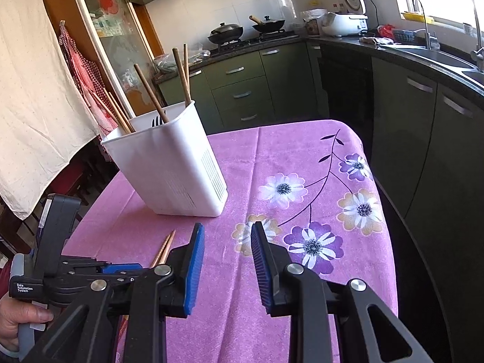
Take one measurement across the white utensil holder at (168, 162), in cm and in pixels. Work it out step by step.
Real span ≈ 16.4 cm
Opposite edges: (144, 114), (183, 215)
Span in pixels = √((183 − 144)² + (215 − 114)²) = 108 px
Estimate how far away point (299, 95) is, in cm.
165.7
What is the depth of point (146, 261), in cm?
28.0
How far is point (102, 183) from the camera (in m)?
2.167
